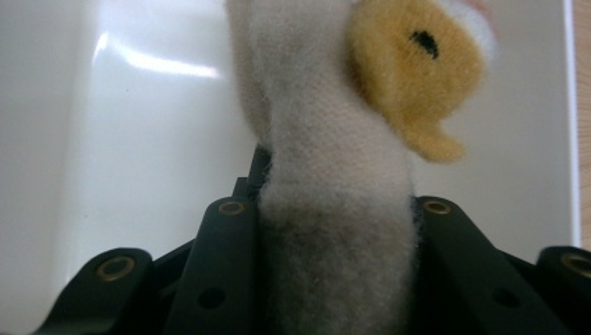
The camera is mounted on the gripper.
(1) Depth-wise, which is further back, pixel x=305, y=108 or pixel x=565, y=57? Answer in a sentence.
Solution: Seen from the camera, of pixel x=305, y=108 and pixel x=565, y=57 the further one is pixel x=565, y=57.
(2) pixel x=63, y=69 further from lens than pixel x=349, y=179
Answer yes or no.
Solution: Yes.
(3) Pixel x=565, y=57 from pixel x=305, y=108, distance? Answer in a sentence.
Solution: The distance separating pixel x=565, y=57 and pixel x=305, y=108 is roughly 30.0 cm.
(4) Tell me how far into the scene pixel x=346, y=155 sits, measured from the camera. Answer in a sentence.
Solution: The distance between the lens and pixel x=346, y=155 is 7.1 cm.
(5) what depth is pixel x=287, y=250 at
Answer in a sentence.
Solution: In camera coordinates, pixel x=287, y=250 has a depth of 7.0 cm.
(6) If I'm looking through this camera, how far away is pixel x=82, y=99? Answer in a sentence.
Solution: Looking through the camera, pixel x=82, y=99 is about 14.7 cm away.
